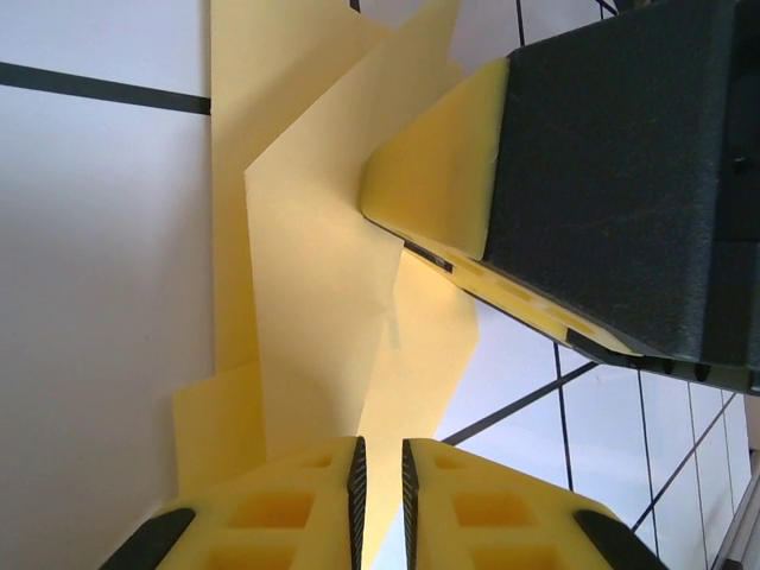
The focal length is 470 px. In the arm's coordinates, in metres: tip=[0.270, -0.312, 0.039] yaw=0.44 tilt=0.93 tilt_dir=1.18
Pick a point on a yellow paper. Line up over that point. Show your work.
Yellow paper: pixel (325, 266)
Going straight down, the gripper lands at: (304, 438)
Gap right in the image ≈ 0.004 m
Gap up in the image ≈ 0.041 m
Image right, in the arm's axes = (cos(yaw), sin(yaw)) = (cos(0.44), sin(0.44)) = (0.905, 0.426)
Image up, in the arm's axes = (-sin(yaw), cos(yaw)) = (-0.426, 0.905)
Move = gap right · image right + gap up · image up = 0.004 · (0.905, 0.426) + 0.041 · (-0.426, 0.905) = (-0.014, 0.039) m
Goal = tip + move = (0.270, -0.312) + (-0.014, 0.039) = (0.256, -0.273) m
Length of the move = √((-0.014)² + 0.039²) = 0.041 m
Lined up already (within 0.02 m)? 0.041 ≥ 0.02, so no
